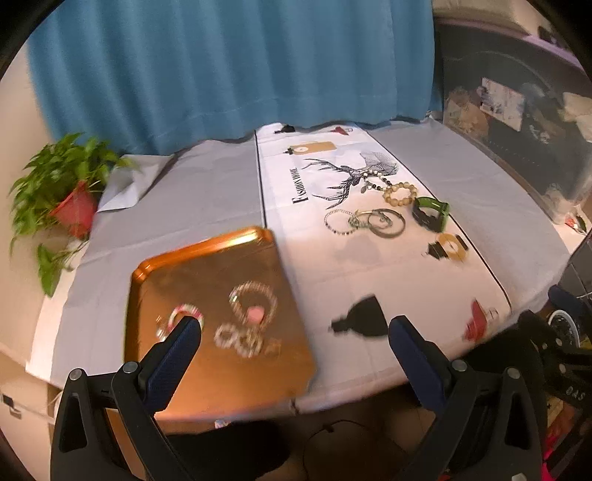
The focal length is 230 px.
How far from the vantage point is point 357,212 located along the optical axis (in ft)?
1.16

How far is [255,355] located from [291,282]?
0.337 ft

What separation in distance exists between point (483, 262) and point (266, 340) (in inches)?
12.98

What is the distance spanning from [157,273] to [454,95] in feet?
3.12

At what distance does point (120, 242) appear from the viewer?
39.8cm

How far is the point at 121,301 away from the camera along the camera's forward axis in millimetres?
296

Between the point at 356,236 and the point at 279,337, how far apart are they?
17.9 cm

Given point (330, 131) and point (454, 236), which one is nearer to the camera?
point (454, 236)

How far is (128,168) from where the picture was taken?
45.3 cm

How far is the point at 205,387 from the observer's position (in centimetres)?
20.9

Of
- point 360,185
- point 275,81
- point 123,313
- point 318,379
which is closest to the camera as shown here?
point 318,379

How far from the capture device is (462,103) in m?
0.46

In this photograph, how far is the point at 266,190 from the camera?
42.7 centimetres

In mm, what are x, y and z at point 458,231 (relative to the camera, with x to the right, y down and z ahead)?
(269, -33, 304)

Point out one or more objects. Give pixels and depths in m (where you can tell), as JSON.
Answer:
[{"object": "printed runner", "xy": [315, 259], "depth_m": 0.306}, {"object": "orange tray", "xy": [207, 266], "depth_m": 0.320}, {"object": "beaded bracelet", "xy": [400, 193]}, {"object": "green-and-black watch", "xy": [431, 214]}]

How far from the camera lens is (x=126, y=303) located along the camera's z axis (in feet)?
0.89

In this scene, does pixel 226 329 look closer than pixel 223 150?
Yes

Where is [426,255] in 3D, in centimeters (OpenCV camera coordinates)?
(18.7, 0.6, 28.5)
